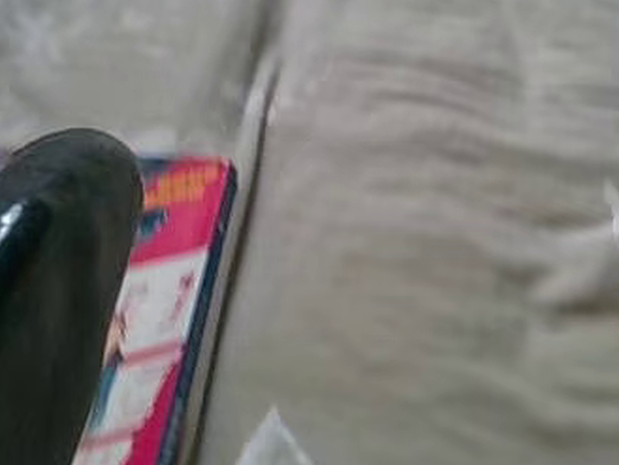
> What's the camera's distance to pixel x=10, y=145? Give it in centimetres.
40.8 cm
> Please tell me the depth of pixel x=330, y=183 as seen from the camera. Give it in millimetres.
391 mm
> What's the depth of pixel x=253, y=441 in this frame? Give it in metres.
0.308 m
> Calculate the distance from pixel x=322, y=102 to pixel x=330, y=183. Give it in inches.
2.3 in
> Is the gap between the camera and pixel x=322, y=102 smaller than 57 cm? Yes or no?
yes
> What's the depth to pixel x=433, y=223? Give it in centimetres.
37.7 cm
